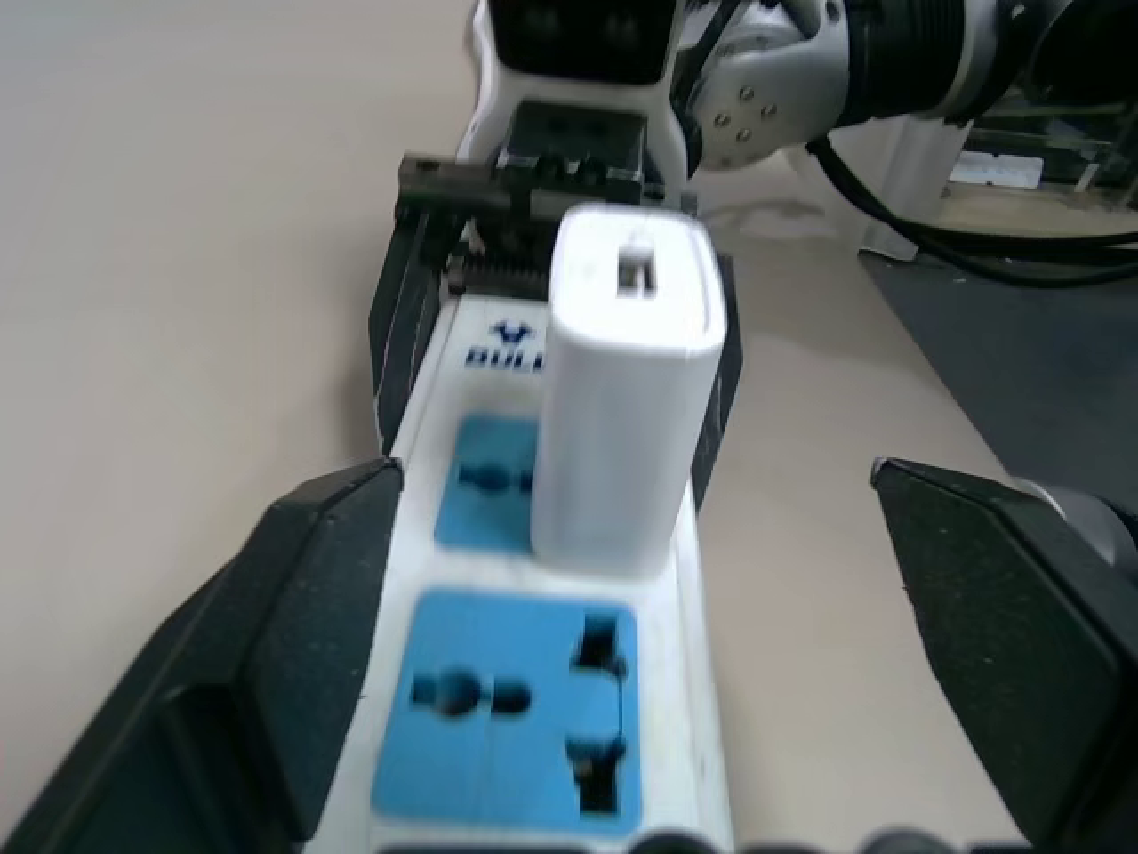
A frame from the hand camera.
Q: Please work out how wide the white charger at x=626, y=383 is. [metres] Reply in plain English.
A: The physical width of the white charger at x=626, y=383 comes out to 0.023 m.
